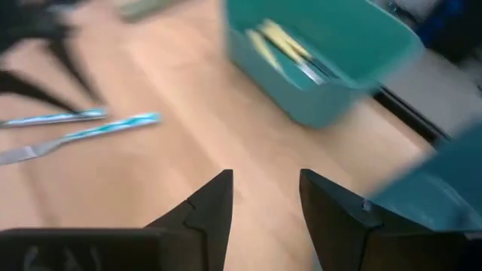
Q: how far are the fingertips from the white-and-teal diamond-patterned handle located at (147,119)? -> 11.2 inches
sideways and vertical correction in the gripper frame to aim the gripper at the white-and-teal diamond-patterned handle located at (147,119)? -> left by 5.8 inches, down by 1.7 inches
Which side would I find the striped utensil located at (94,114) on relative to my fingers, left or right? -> left
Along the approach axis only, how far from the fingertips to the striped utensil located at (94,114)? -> 9.3 inches
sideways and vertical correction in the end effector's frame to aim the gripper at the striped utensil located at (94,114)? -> left by 8.7 inches, down by 1.4 inches
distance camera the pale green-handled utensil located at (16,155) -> 11.7 inches
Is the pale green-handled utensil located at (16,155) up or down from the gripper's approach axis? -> down
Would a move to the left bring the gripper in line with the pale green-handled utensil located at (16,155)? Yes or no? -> yes
